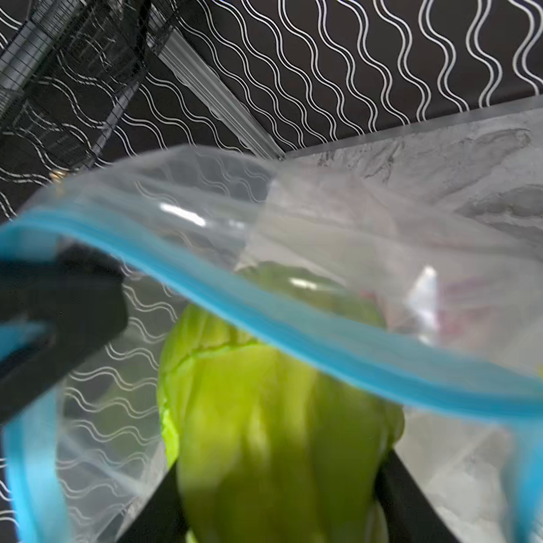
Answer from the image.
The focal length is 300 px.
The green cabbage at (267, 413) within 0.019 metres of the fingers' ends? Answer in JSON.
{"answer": false}
